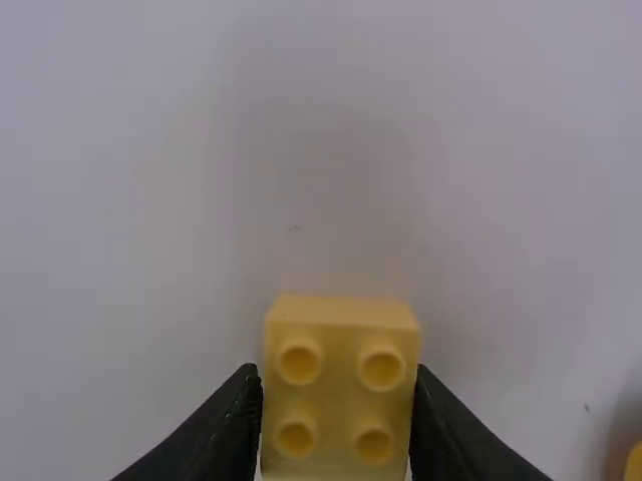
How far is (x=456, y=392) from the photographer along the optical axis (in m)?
0.102

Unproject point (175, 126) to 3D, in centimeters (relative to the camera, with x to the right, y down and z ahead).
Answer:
(-3.8, -2.9, 9.5)

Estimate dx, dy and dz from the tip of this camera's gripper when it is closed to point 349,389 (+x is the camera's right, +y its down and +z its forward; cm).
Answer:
(0.4, -0.5, -1.4)

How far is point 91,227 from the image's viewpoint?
0.099 m

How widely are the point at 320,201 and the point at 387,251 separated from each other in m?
0.021

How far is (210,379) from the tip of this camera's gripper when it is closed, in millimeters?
34

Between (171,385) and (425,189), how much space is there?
0.275 ft

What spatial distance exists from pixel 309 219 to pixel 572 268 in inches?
2.60

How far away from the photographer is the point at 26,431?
4.26 inches

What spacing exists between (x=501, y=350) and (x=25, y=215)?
0.126 meters

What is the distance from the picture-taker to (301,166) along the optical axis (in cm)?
9.5

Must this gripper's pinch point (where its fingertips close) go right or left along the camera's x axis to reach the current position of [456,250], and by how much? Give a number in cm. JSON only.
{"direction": "right", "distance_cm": 3.1}

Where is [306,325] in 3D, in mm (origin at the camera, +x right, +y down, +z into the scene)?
(-5, 16, 79)

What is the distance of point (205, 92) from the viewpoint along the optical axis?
0.093 m

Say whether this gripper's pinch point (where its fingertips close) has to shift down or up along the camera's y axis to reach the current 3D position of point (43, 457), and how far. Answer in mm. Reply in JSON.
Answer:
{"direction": "down", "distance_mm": 26}

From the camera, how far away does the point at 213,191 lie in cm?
9.7

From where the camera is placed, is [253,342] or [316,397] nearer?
[316,397]

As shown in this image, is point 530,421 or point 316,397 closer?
point 316,397

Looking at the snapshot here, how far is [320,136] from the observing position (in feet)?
0.307

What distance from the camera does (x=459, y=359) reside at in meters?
0.101

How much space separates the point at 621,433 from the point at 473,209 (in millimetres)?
72

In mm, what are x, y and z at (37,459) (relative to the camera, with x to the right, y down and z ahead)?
(-82, 61, 109)

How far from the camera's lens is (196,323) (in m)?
0.102

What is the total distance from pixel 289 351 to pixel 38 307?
0.239ft
